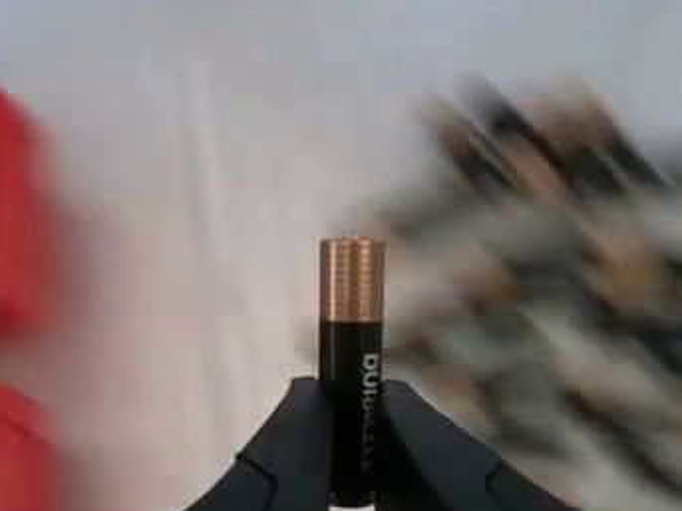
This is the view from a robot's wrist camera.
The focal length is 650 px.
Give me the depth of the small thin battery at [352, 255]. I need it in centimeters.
Approximately 9.9 centimeters.
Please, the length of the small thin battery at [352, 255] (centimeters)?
Roughly 4.0 centimeters at its longest.
